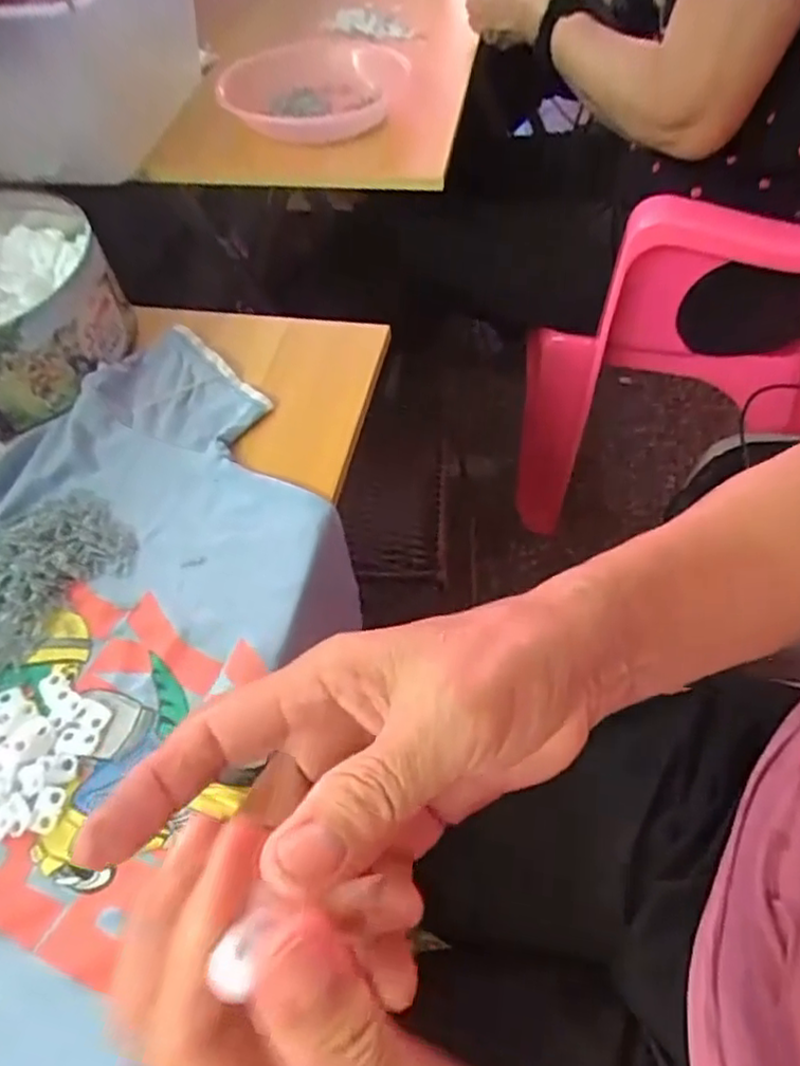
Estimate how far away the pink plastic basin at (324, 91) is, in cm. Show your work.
Edge pixels: (216, 82), (401, 94)
True size ≈ 19.6 cm
Size in pixels = √((401 - 216)² + (94 - 82)²) = 185 px
Focal length ≈ 690 px
Depth = focal length · true size / size in pixels = 690 · 19.6 / 185 = 73.1 cm
